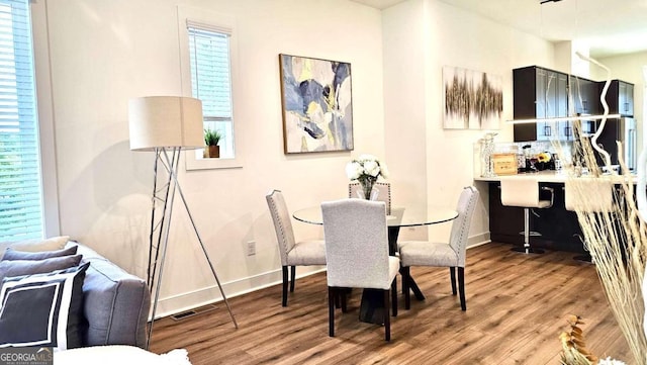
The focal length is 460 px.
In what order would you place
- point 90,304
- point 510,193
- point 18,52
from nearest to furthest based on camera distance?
1. point 90,304
2. point 18,52
3. point 510,193

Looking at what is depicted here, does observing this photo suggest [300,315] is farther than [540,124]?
No

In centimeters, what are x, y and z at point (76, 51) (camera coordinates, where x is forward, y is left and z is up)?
(315, 169, 90)

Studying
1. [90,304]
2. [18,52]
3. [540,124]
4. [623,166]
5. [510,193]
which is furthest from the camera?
[540,124]

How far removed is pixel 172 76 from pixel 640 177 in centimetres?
337

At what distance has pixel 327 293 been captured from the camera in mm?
3992

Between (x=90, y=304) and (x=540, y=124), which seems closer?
(x=90, y=304)

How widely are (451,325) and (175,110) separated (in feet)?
7.67

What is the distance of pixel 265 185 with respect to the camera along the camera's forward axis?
13.9ft

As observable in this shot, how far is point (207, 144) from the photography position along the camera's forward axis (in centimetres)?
385

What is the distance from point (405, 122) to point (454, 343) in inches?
111

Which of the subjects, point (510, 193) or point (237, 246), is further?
point (510, 193)

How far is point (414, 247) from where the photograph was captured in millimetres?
3586

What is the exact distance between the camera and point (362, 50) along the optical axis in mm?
5125

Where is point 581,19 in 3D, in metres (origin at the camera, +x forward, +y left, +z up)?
(6.11, -3.43, 2.16)

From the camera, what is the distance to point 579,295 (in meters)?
3.73

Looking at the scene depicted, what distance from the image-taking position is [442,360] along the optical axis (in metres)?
2.67

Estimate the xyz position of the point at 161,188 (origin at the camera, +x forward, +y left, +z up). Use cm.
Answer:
(360, 127, -5)

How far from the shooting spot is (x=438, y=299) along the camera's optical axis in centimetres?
373

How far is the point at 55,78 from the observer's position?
3057mm

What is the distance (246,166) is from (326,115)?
1093 mm

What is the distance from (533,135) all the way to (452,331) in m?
4.22

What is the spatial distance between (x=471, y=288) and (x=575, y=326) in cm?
308
